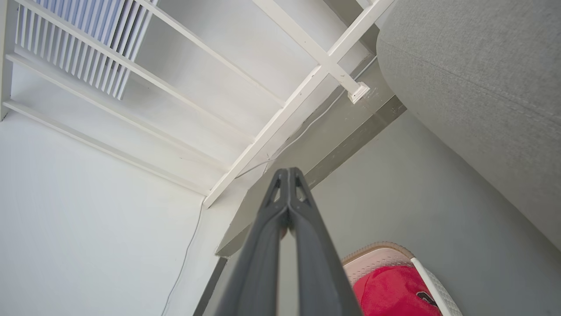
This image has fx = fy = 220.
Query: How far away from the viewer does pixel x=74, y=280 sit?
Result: 79.4 cm
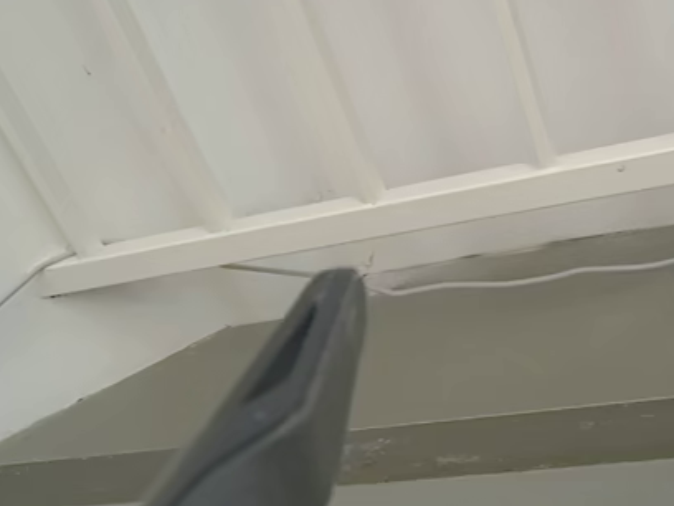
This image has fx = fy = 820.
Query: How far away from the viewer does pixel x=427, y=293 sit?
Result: 101.5 cm
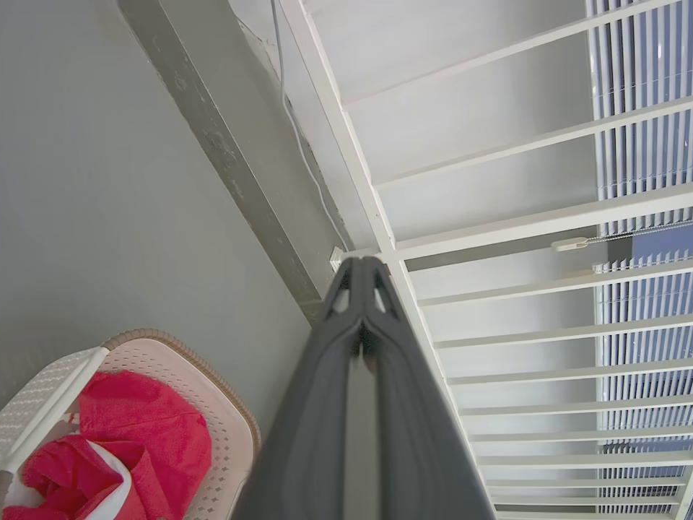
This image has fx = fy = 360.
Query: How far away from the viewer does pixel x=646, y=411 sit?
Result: 111.0 cm
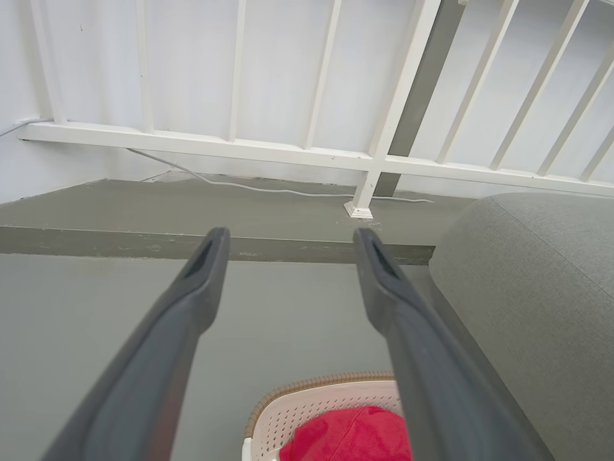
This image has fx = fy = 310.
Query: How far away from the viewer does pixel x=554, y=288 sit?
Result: 46.9 cm
